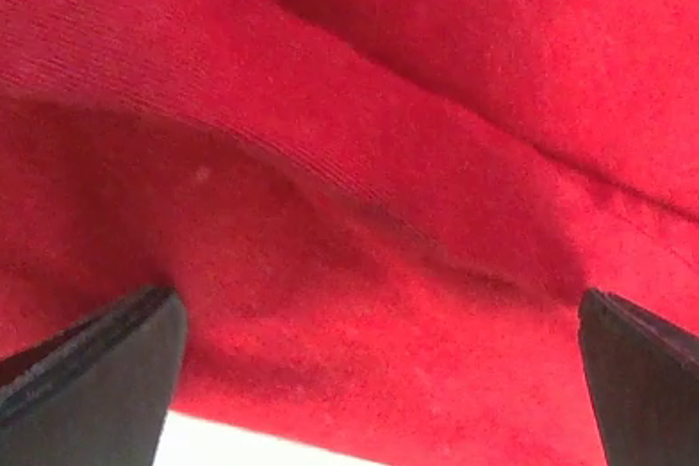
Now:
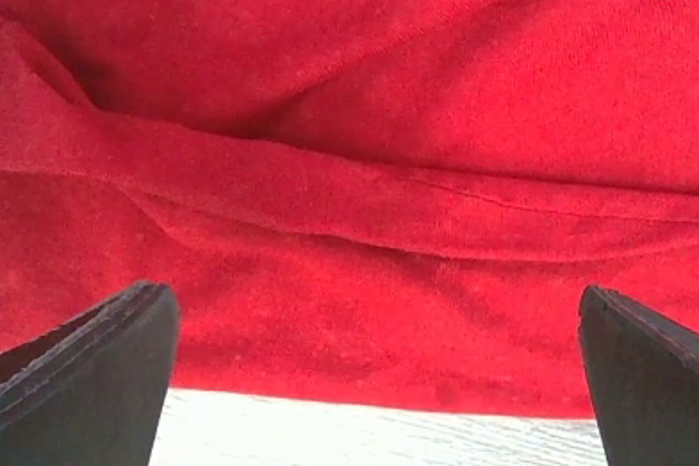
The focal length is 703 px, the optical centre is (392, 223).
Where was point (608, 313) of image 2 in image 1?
on the gripper
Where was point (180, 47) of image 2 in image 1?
out of view
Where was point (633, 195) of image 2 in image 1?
out of view
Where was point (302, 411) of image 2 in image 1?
out of view
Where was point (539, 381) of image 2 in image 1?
out of view
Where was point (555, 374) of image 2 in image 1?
out of view
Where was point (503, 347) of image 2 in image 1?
out of view
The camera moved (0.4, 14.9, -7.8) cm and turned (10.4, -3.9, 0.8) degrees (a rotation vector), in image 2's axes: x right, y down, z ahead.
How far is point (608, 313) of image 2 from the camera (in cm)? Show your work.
Same point in image 1: it moves with the camera, so can't triangulate
Estimated depth ≈ 13.4 cm
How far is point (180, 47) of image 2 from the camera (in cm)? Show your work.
Same point in image 1: out of view, so can't triangulate
Estimated depth ≈ 22.6 cm
